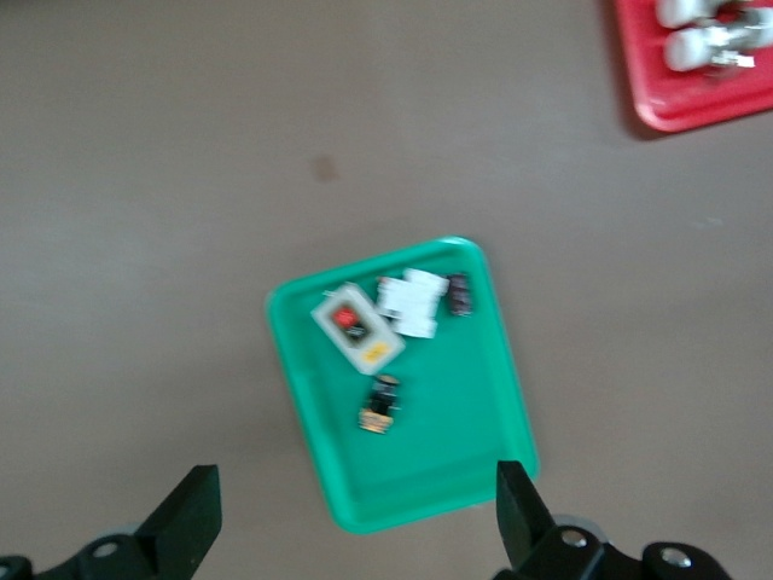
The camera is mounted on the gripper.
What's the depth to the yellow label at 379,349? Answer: ~53.9 cm
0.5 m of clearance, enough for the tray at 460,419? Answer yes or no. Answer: yes
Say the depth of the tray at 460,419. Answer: ~59.8 cm
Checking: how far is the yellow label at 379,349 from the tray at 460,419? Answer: ~15.2 cm
